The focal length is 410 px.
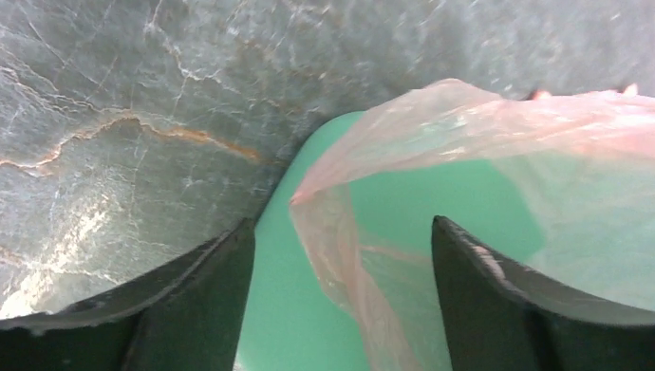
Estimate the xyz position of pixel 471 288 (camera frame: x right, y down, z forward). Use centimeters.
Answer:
(3.6, 2.6, 10.0)

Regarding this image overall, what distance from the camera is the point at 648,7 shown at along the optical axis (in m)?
0.525

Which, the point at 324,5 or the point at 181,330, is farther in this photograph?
the point at 324,5

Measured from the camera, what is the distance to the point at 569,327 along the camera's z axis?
2.24 inches

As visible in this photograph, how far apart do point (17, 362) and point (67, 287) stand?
0.180 m

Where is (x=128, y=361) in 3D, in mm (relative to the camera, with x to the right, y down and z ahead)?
(-31, 27, 66)

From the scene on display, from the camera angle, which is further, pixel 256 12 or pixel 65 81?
pixel 256 12

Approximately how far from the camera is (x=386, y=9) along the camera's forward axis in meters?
0.262

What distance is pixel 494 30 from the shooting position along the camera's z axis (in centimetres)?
33.6

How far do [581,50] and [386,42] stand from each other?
12.09 inches

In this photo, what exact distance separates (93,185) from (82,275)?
0.152 ft

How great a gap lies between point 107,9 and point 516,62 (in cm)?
33.8

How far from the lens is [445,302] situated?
0.127m

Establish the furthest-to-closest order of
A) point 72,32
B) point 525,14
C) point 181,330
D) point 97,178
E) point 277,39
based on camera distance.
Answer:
1. point 525,14
2. point 277,39
3. point 97,178
4. point 72,32
5. point 181,330

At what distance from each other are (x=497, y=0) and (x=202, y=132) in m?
0.265

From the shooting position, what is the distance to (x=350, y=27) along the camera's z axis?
9.82 inches

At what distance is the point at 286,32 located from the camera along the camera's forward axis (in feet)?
0.739

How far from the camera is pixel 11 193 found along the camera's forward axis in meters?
0.176

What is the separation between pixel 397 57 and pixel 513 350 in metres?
0.237

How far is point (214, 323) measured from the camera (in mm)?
105

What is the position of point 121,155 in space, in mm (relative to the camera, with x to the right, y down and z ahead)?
(-97, -14, 196)

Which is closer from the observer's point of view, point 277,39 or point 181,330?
point 181,330

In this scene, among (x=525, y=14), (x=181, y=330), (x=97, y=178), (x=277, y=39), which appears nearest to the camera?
(x=181, y=330)
